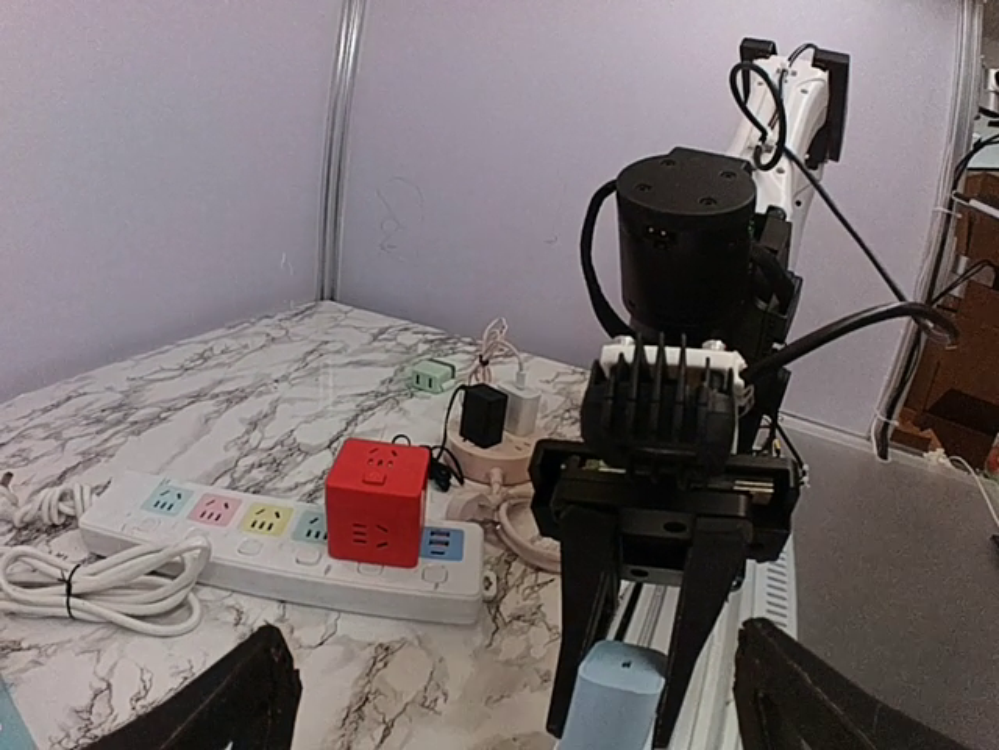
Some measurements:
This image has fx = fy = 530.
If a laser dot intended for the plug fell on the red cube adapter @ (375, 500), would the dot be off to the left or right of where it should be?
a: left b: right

a: left

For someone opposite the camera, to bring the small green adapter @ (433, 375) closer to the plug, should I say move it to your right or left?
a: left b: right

a: left

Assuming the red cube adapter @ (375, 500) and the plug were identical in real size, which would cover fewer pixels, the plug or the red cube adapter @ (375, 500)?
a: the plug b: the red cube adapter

b: the red cube adapter

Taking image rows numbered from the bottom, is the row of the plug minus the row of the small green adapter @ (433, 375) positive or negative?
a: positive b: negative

b: negative

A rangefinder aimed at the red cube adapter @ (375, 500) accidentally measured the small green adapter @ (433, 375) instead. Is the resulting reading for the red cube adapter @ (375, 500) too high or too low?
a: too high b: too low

a: too high

